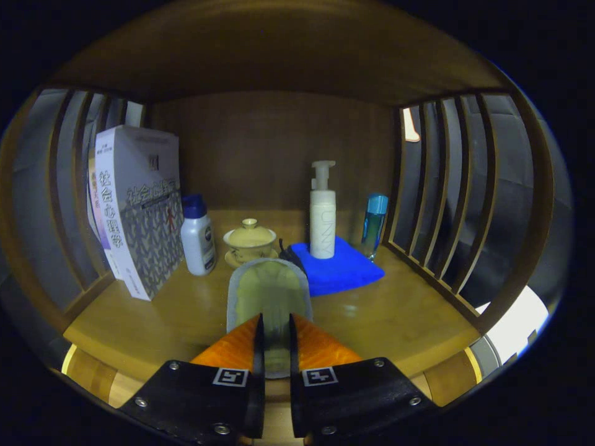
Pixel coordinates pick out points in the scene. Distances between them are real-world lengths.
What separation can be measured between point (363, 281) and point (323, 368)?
0.231 meters

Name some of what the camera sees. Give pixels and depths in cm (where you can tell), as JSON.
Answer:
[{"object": "slim blue bottle", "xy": [374, 223], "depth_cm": 32.4}, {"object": "blue cloth", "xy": [341, 269], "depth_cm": 28.7}, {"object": "white pump bottle", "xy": [322, 214], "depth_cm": 31.5}, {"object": "blue cap", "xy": [193, 205], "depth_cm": 24.4}, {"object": "lidded tea cup", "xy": [249, 241], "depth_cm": 27.9}, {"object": "flat pale-green packet", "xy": [269, 288]}]

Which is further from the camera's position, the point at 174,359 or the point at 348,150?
the point at 348,150

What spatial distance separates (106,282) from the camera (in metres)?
0.193

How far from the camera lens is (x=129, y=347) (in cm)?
11.7

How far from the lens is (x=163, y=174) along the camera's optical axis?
245mm

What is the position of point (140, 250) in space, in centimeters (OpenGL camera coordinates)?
(-18.8, -3.7, -18.9)

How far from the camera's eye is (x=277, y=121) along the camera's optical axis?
33.2 cm

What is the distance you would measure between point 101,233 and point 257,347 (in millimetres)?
280

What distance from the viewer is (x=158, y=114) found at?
28.2cm

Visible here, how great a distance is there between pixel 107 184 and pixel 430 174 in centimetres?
46.2

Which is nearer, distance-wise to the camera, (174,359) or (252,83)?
(174,359)

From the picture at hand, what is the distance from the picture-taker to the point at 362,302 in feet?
0.799

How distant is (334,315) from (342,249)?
15.4 centimetres

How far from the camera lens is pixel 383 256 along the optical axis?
14.96 inches

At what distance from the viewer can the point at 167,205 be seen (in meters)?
0.264

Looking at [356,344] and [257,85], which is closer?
[356,344]

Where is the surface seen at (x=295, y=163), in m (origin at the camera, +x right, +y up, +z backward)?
(-0.001, 0.126, -0.364)
